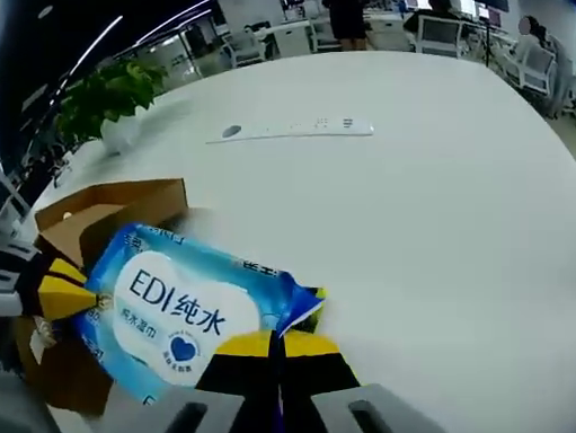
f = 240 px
**Question:** How far away does the spot at [295, 32] sit from the point where this was shot? Tell me briefly.
**Answer:** The spot at [295, 32] is at a depth of 2.214 metres.

**Question:** Which sits further from the lens, the spot at [339, 342] or the spot at [398, 258]? Answer in a sentence.
**Answer:** Checking the spot at [398, 258] against the spot at [339, 342], the farther from the camera turns out to be the spot at [398, 258].

**Question:** Nearer to camera: the spot at [262, 139], or the spot at [430, 318]? Answer in a sentence.
**Answer:** Comparing how far the spot at [262, 139] and the spot at [430, 318] are from the camera, the nearer is the spot at [430, 318].

**Question:** Give the 3D distance separating the spot at [310, 248] and the spot at [262, 139]. Answer in a sentence.
**Answer:** A string stretched from the spot at [310, 248] to the spot at [262, 139] would measure 0.227 metres.

